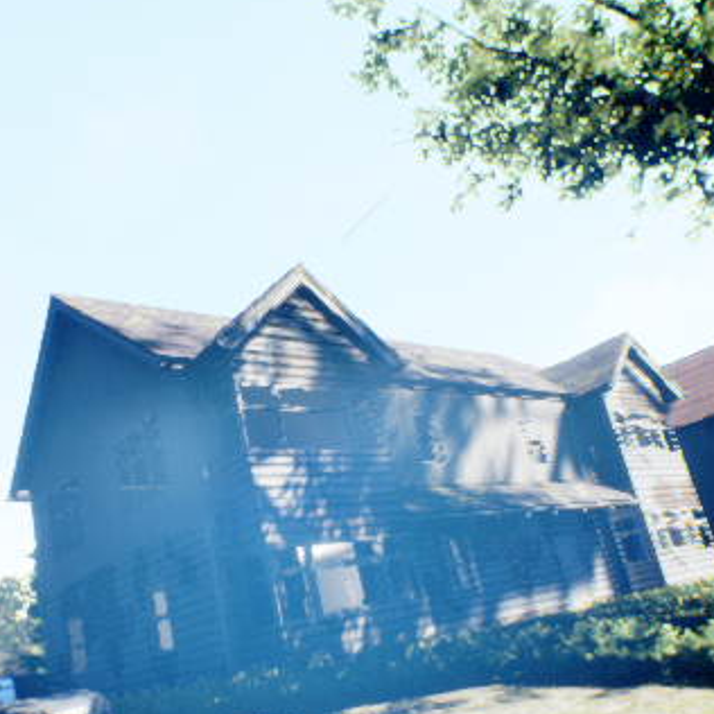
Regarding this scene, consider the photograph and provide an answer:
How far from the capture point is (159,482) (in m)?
25.1

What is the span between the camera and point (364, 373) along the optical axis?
704 inches

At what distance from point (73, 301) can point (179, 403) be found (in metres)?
6.34

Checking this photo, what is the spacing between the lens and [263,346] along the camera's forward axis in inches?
629

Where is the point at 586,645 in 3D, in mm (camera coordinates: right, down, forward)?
(3174, 4114, 10269)

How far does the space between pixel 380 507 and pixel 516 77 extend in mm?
11905

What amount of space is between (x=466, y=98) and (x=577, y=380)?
10.7 meters

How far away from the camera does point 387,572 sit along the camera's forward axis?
1557cm

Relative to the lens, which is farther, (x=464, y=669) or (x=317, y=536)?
(x=317, y=536)

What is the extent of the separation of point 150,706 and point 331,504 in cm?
582

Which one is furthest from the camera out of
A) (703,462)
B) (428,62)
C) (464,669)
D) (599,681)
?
(703,462)

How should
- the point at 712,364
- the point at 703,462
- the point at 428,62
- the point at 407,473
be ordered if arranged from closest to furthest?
the point at 407,473 → the point at 428,62 → the point at 703,462 → the point at 712,364

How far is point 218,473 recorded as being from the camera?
15.1m

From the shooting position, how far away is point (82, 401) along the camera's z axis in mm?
19425

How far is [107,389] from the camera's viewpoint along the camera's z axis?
1828cm

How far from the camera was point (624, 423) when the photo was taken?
25.8 meters

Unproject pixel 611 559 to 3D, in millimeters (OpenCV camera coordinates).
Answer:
(8039, 6671, 23915)

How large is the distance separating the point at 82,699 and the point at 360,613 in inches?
225

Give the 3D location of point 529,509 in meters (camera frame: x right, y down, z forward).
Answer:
(4.47, 4.16, 19.56)

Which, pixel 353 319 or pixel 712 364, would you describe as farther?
pixel 712 364

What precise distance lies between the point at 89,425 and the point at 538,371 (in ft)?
63.4

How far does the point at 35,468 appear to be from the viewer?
21.9m

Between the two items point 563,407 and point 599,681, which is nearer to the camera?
point 599,681
